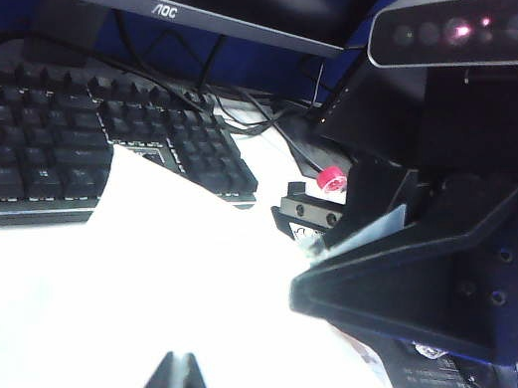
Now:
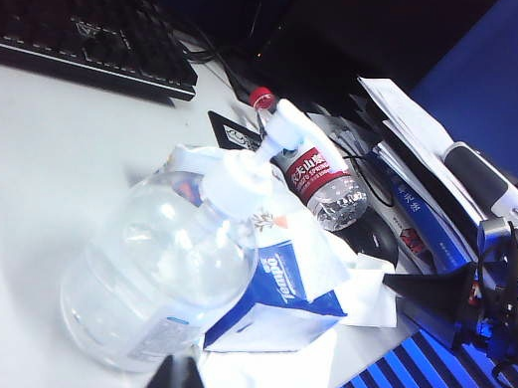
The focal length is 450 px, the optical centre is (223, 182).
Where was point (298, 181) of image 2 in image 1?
hidden
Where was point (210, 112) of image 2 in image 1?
[273, 208]
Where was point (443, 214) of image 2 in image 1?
out of view
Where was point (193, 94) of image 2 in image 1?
[254, 202]
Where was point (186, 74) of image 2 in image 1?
[245, 181]
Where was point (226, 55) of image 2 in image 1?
[284, 119]
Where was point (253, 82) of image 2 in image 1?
[316, 145]
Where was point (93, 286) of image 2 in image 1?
out of view
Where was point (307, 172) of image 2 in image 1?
hidden
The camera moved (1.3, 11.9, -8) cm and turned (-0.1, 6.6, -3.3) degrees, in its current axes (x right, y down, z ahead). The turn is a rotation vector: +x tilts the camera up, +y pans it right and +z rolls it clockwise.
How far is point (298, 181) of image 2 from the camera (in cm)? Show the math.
Match in image 1: hidden, so can't triangulate
Depth by eye ~ 53.8 cm
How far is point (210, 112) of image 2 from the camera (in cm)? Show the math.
Match in image 1: (273, 208)
Lens distortion: small
Without the rotation = (273, 208) rotated by (0.1, -6.6, 3.3) degrees = (219, 208)
Parallax in y = 208 - 112 = 96 px
Pixels from centre = 208 - 182 = 26 px
Depth = (focal length * move down - pixels from centre * move ahead) / parallax = (450 * 11.9 - 26 * (-8)) / 96 = (5355 - (-208)) / 96 = 5563 / 96 = 57.9 cm
